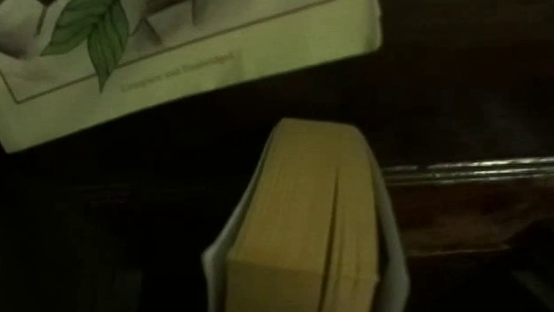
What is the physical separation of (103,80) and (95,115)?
0.012 metres

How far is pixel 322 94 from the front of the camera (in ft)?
0.773

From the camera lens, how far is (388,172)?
9.86 inches

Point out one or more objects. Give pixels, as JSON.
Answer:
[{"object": "blue book", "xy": [296, 281]}]

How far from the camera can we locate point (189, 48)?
19.1cm

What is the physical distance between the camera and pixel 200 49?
7.49 inches

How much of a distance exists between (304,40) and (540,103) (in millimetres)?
111

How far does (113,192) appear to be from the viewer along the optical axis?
0.773ft

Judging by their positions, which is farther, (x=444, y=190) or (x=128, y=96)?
(x=444, y=190)

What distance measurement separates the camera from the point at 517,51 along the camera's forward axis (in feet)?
0.786

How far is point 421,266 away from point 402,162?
0.144 ft

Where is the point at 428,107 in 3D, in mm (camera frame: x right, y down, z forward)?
(53, -17, 243)

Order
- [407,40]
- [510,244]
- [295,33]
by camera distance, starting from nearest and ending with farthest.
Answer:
[295,33]
[407,40]
[510,244]

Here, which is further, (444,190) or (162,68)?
(444,190)

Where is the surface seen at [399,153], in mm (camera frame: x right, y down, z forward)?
(44, 0, 249)

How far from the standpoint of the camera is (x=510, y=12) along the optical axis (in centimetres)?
23.3

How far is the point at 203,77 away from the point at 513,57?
0.113 metres

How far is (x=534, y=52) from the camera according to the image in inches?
9.47
